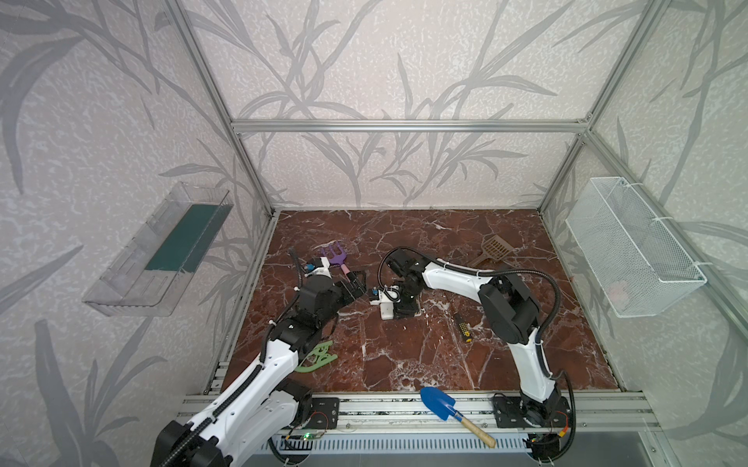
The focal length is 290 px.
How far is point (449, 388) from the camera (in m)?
0.801
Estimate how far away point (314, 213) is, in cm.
124.5
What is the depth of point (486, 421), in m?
0.748
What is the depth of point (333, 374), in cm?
82.4
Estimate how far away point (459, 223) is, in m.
1.207
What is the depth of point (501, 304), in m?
0.543
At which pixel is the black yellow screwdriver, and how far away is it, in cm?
(463, 327), 88.8 cm
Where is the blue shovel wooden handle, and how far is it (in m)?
(442, 404), 0.769 m
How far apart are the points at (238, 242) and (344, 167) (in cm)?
48.7
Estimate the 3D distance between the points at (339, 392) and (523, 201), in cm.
105.0
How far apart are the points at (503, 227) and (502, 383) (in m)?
0.614
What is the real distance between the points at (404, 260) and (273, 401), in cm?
44.7
